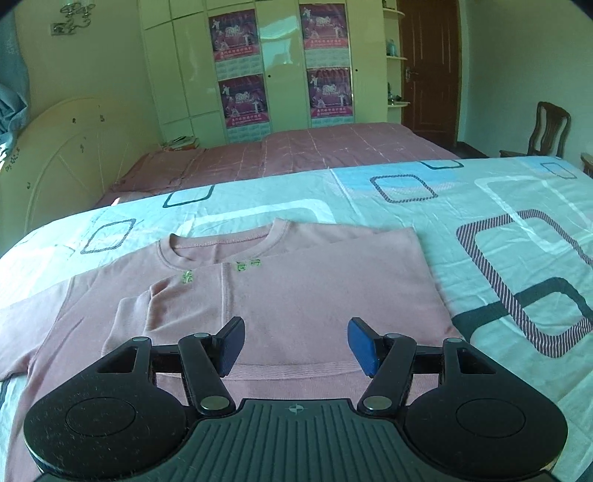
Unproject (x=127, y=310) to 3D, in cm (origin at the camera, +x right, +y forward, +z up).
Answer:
(-20.7, 28.7, -6.7)

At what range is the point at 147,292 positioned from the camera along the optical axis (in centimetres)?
31.0

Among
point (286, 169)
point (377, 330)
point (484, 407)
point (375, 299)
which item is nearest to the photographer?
point (484, 407)

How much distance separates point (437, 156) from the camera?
114.4 centimetres

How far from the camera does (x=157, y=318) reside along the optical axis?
27.6 centimetres

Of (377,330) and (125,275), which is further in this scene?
(125,275)

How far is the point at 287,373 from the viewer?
222 millimetres

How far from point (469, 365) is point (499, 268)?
0.31 metres

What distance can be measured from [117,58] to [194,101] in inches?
33.98

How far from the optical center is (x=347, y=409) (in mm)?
55

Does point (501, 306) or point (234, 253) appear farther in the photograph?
point (234, 253)

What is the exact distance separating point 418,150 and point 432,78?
212.8 centimetres

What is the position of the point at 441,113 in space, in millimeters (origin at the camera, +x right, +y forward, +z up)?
(1733, 2662, 1712)

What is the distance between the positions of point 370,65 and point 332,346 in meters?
2.54

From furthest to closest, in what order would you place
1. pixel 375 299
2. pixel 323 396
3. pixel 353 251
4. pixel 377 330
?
pixel 353 251, pixel 375 299, pixel 377 330, pixel 323 396

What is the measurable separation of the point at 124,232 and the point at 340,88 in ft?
7.49

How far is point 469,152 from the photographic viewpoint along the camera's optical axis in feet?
8.56

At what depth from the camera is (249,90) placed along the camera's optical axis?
2.04 m

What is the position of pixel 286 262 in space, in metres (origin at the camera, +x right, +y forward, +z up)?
(-0.013, 0.335, -0.007)

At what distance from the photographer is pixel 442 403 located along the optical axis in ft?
0.17

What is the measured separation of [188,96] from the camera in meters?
1.99

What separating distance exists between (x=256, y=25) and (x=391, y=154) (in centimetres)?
168.0
